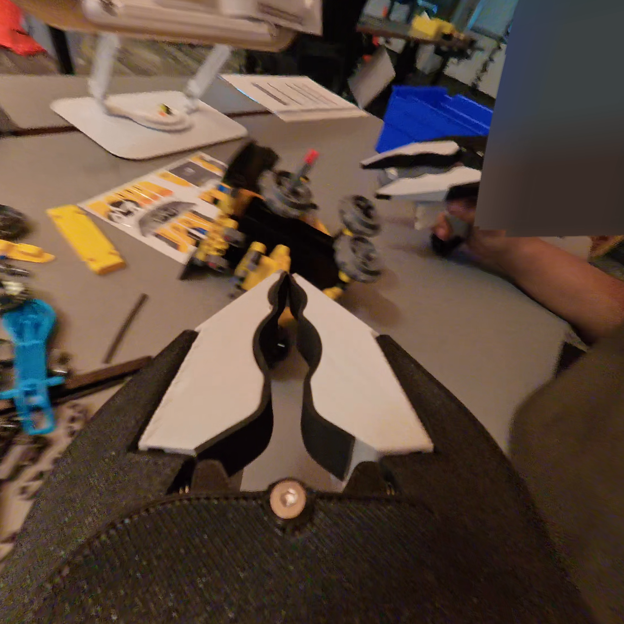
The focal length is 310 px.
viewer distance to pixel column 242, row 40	35.1 centimetres
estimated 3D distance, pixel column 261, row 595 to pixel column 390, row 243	39.2 centimetres
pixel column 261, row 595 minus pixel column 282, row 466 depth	-15.3 centimetres
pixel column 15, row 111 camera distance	34.9 centimetres
